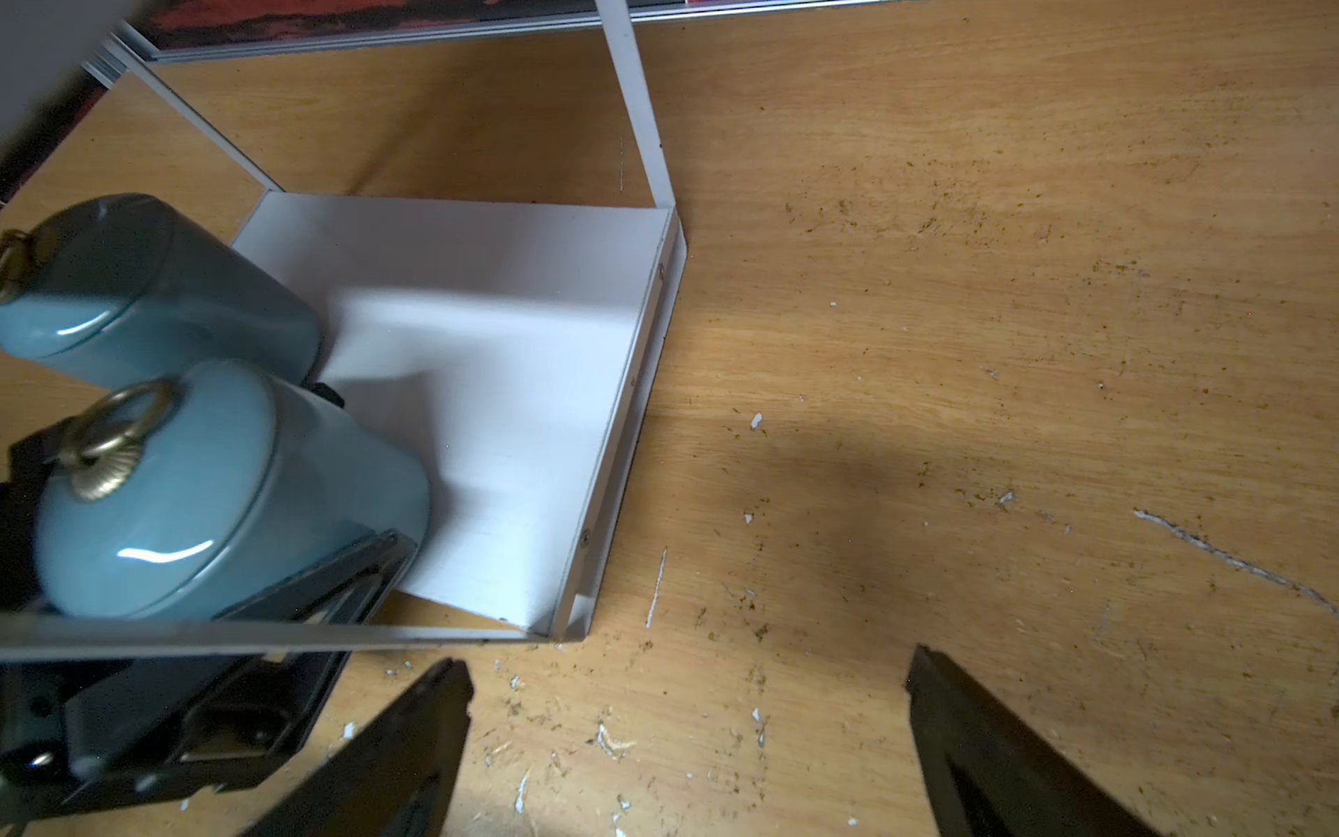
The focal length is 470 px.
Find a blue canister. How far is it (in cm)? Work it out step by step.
Position in the image: (216, 478)
Opposite edges: (181, 378), (255, 594)
Size in pixels = sqrt((255 - 181)^2 + (594 - 378)^2) = 228 px
Actual size: about 6.3 cm
Distance = focal length * actual size / size in pixels = 470 * 6.3 / 228 = 13.0 cm
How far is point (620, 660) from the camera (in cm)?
20.3
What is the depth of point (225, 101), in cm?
45.1
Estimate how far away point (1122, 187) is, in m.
0.241
